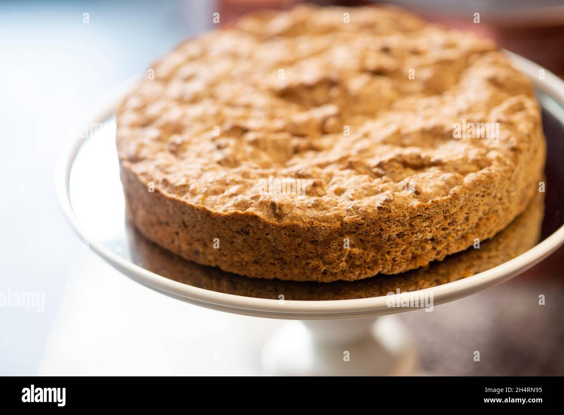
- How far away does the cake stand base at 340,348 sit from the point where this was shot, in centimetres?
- 58.9 centimeters
